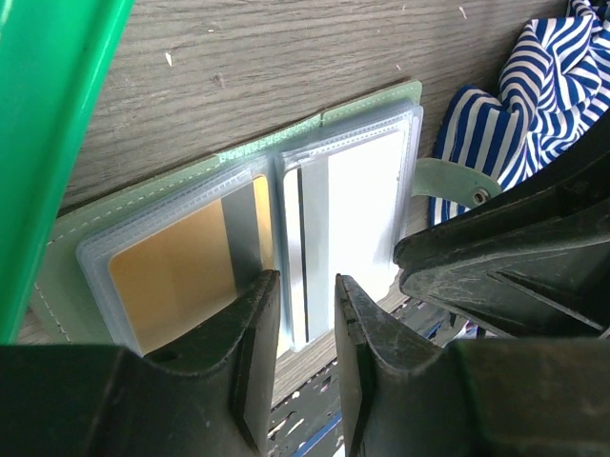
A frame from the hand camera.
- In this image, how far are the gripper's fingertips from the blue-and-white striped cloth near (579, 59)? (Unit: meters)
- 0.23 meters
